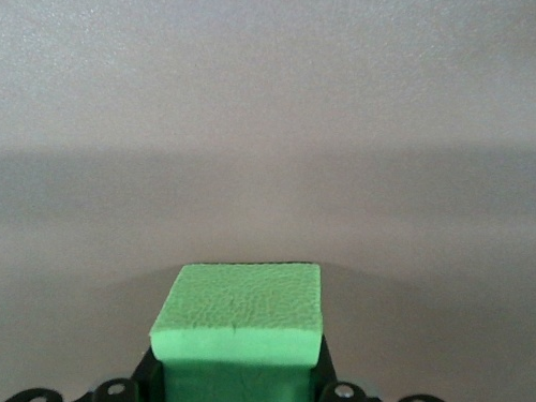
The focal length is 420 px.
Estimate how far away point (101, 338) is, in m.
0.197
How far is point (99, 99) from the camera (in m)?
0.167
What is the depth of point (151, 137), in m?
0.171
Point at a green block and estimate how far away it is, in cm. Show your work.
Pixel: (238, 328)
Edges: (163, 363), (315, 363)
Apparent size = 315 - 163 = 152 px
Actual size: about 4.8 cm
Distance = focal length * actual size / apparent size = 420 * 4.8 / 152 = 13.3 cm
